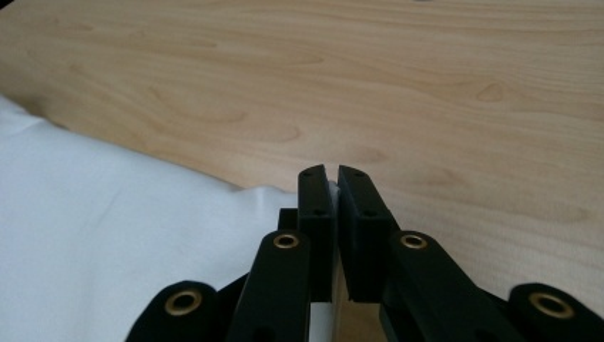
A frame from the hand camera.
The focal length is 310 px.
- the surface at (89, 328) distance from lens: 11.5 centimetres
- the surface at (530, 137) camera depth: 14.6 centimetres
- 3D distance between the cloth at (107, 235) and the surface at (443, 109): 18.6 centimetres
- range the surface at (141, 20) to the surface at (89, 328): 30.1 centimetres
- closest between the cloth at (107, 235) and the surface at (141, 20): the cloth at (107, 235)
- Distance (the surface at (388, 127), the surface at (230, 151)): 9.2 centimetres
